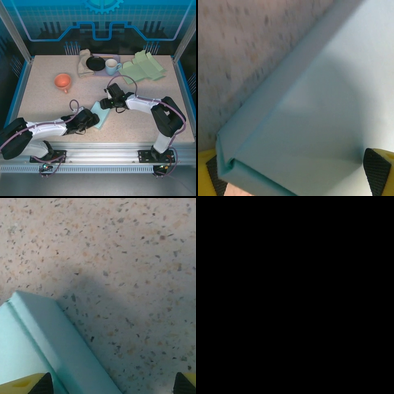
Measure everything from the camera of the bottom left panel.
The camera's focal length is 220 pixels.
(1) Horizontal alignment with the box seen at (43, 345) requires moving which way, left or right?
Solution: Left.
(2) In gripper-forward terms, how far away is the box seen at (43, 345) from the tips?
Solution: About 1.4 centimetres.
